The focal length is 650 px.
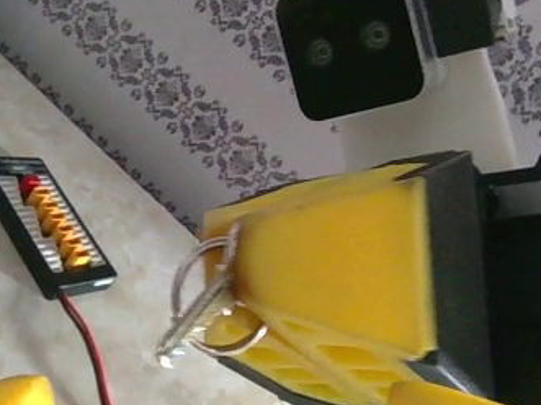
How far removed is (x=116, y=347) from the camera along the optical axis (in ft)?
1.65

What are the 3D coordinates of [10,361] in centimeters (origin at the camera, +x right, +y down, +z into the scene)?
(-17.6, 10.8, 42.5)

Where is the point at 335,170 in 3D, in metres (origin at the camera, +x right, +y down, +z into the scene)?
(0.070, -0.035, 0.709)

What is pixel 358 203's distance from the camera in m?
0.12

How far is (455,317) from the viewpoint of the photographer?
0.13m

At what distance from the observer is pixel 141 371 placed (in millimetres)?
501

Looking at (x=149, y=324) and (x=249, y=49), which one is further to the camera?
(x=249, y=49)

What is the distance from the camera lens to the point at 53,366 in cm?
44.6

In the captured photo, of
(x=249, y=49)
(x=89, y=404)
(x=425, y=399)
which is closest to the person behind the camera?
(x=425, y=399)

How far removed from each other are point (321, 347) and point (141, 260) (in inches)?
19.69

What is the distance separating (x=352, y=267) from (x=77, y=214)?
1.566 feet

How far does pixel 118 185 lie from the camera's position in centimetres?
67.1

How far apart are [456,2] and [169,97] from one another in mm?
591

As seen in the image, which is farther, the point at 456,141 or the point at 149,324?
the point at 149,324

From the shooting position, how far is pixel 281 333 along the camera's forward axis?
0.394 feet

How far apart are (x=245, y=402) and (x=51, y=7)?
515mm

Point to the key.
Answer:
(198, 304)

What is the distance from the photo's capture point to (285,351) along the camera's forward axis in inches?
5.09
